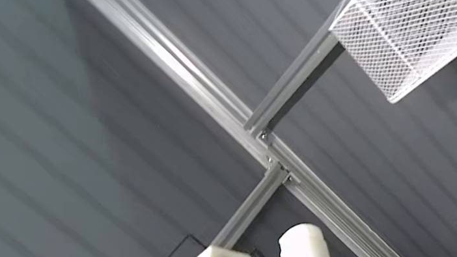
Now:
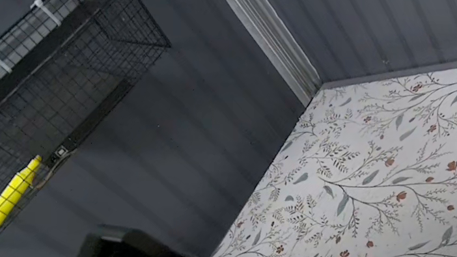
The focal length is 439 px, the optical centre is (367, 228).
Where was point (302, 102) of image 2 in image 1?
out of view
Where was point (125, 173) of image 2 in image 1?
out of view
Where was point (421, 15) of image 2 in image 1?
out of view
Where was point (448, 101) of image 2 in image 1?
out of view
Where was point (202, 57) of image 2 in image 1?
out of view
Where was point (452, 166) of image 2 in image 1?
out of view
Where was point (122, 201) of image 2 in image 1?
out of view
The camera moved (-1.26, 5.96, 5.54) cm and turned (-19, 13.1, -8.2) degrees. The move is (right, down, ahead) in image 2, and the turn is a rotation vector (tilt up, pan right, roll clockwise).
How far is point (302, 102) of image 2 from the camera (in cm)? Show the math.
In image 1: out of view, so can't triangulate
Depth by eye ≈ 93.8 cm
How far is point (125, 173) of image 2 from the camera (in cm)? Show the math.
In image 1: out of view, so can't triangulate
Depth by eye ≈ 70.4 cm
